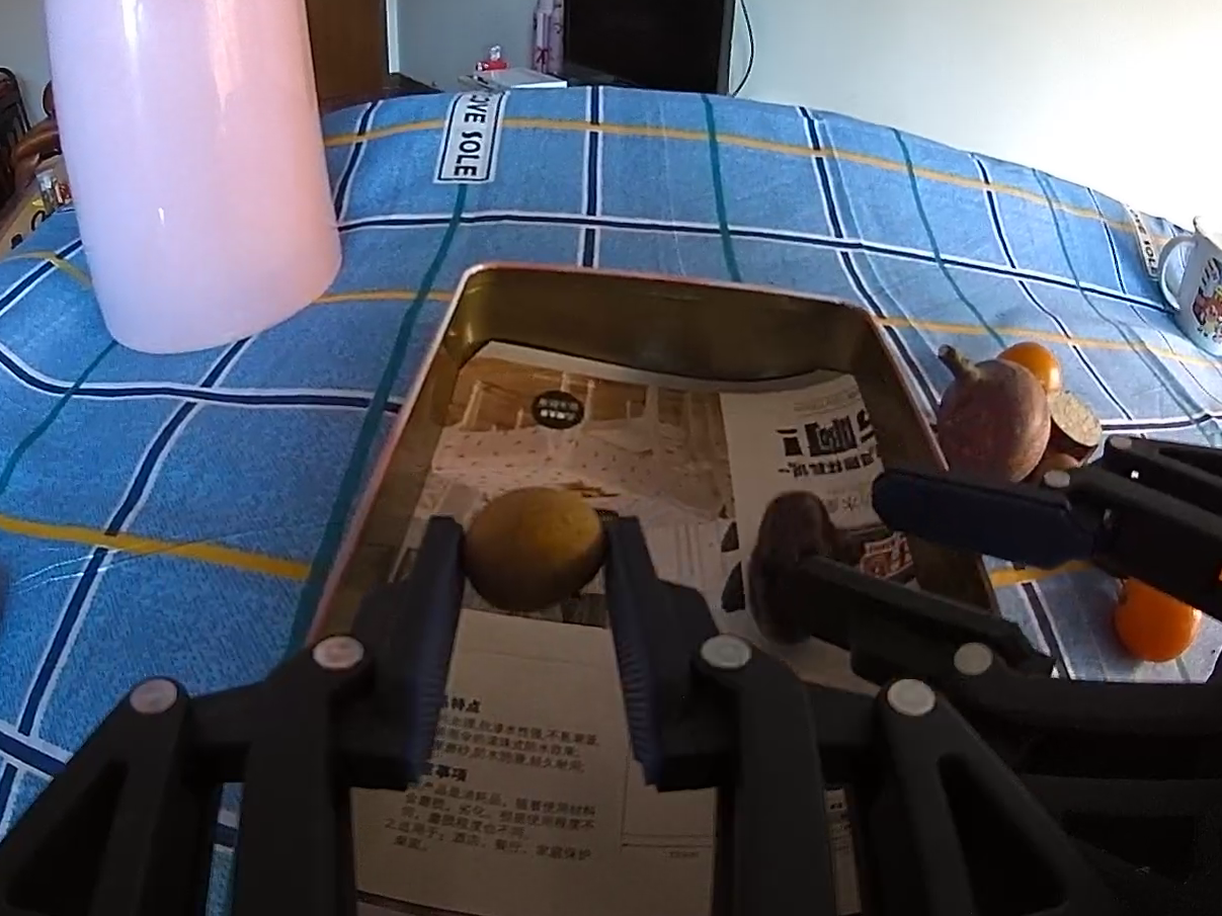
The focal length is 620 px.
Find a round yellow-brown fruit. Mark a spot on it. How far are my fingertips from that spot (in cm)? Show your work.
Where the fingertips would meet: at (531, 540), depth: about 13.1 cm
Round yellow-brown fruit: at (537, 549), depth: about 10.7 cm
Forward = object depth - fingertip depth = 10.7 - 13.1 = -2.4 cm
Right of the fingertips: about 0.1 cm
Down from the fingertips: about -0.5 cm
Total distance = sqrt(forward^2 + right^2 + down^2) = sqrt((-2.4)^2 + 0.1^2 + (-0.5)^2) = 2.5 cm
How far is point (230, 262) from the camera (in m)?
0.24
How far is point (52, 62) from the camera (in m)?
0.18
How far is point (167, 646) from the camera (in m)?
0.14
